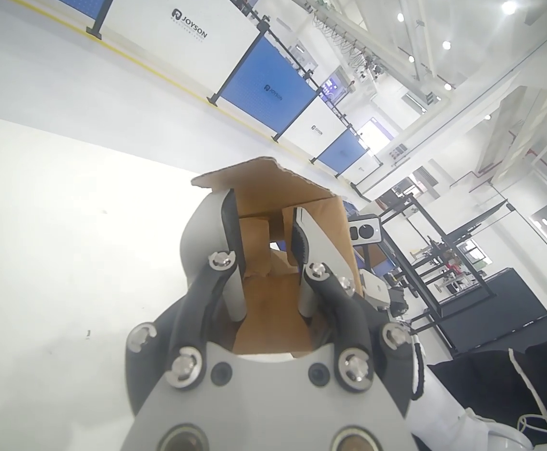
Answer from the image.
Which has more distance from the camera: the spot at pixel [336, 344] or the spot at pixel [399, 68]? The spot at pixel [399, 68]
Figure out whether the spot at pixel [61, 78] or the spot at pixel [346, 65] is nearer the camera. The spot at pixel [61, 78]
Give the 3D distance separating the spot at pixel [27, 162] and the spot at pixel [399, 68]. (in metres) 6.90 m
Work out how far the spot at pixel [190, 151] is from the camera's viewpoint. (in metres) 2.08 m
